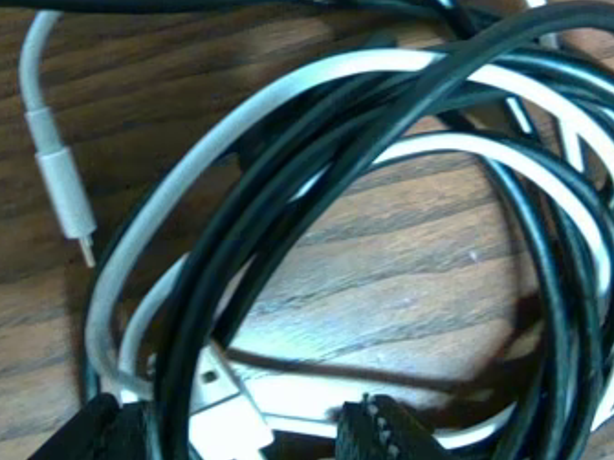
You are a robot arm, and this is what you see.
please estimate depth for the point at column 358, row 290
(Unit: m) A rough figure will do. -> Roughly 0.14 m.
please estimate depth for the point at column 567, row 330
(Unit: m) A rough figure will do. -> Roughly 0.14 m.
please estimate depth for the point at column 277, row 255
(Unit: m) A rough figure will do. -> Roughly 0.11 m.
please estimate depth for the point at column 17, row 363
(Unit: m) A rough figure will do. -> Roughly 0.12 m.
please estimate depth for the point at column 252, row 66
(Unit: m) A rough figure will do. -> Roughly 0.12 m.
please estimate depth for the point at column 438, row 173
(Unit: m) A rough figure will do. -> Roughly 0.14 m.
